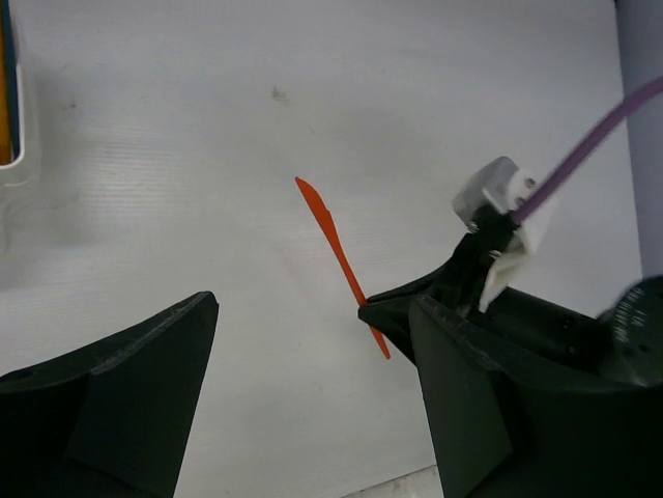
how far is the hand from the white bin at pixel 16,171 at the finger tips
Give it in cm. Digits only.
20.7
